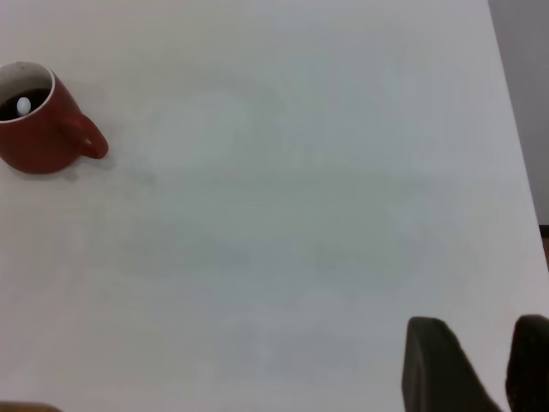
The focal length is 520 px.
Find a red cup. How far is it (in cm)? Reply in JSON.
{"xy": [39, 129], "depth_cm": 50.7}
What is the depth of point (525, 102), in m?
0.893
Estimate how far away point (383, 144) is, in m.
0.579
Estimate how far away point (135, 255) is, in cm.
50.9
